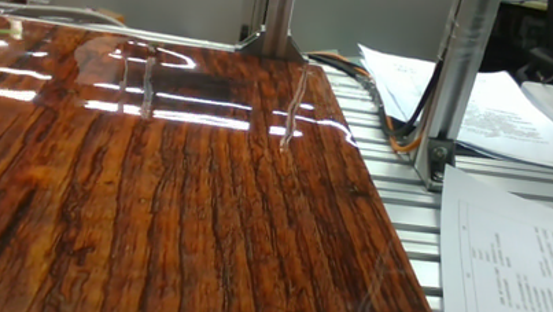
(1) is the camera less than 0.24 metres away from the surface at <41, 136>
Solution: No.
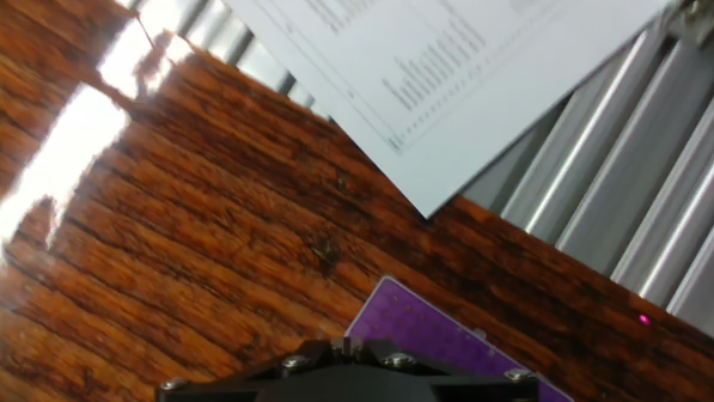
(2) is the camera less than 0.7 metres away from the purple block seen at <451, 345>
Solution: Yes.
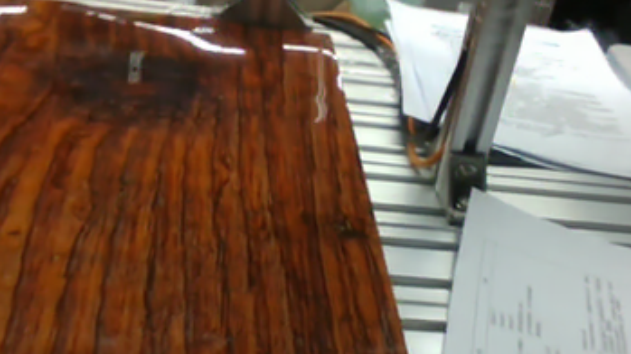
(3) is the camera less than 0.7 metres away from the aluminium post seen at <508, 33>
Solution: Yes.
